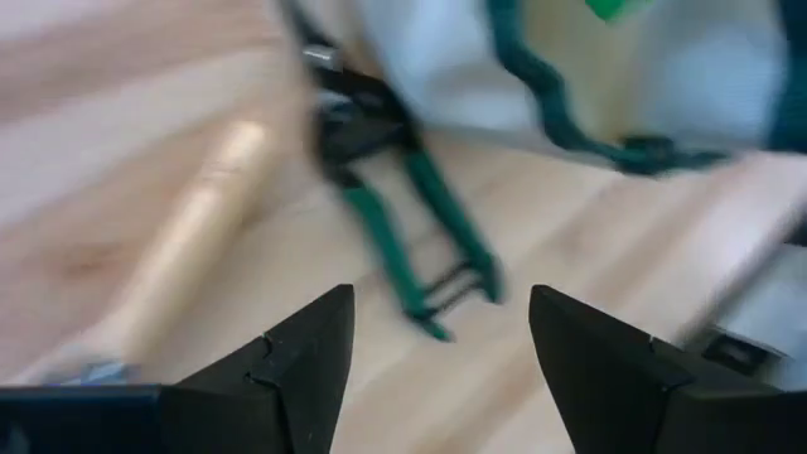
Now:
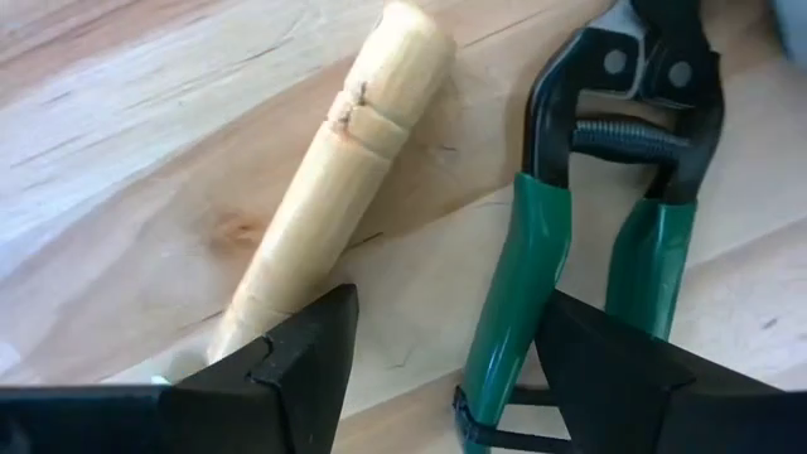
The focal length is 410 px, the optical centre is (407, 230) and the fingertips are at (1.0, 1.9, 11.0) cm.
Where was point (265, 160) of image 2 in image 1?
[116, 208]
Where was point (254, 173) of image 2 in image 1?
[106, 217]
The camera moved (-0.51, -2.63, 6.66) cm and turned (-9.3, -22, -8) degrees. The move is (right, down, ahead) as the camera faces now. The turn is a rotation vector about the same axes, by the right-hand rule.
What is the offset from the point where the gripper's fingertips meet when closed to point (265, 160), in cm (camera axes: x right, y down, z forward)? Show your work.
Match in image 1: (116, 208)
Lens distortion: small
Without the rotation = (116, 208) rotated by (9.3, 22, 8) degrees = (314, 124)
Disparity in x = 314 - 265 = 49 px
Pixels from centre = 314 - 407 = -93 px
Depth = (focal length * move right - pixels from centre * move ahead) / disparity = (410 * (-0.51) - (-93) * 6.66) / 49 = (-209.1 - (-619.38)) / 49 = 410.28 / 49 = 8.4 cm
Right of the camera = (x - centre x) * depth / focal length = (265 - 407) * 8.4 / 410 = -2.9 cm
Down from the camera = (y - centre y) * depth / focal length = (160 - 230) * 8.4 / 410 = -1.4 cm
From the fingertips = (right, down, depth) - fingertips = (-2.9, -1.4, 8.4) - (1.0, 1.9, 11.0) = (-3.9, -3.3, -2.6) cm
Is that point where the fingertips would close? no
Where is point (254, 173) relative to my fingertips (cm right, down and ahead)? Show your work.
Match in image 1: (106, 217)
Lens distortion: small
Without the rotation = (106, 217) rotated by (9.3, 22, 8) degrees = (306, 131)
Disparity in x = 306 - 254 = 52 px
Pixels from centre = 306 - 407 = -101 px
Depth = (focal length * move right - pixels from centre * move ahead) / disparity = (410 * (-0.51) - (-101) * 6.66) / 52 = (-209.1 - (-672.66)) / 52 = 463.56 / 52 = 8.9 cm
Right of the camera = (x - centre x) * depth / focal length = (254 - 407) * 8.9 / 410 = -3.3 cm
Down from the camera = (y - centre y) * depth / focal length = (173 - 230) * 8.9 / 410 = -1.2 cm
From the fingertips = (right, down, depth) - fingertips = (-3.3, -1.2, 8.9) - (1.0, 1.9, 11.0) = (-4.3, -3.1, -2.1) cm
Is that point where the fingertips would close? no
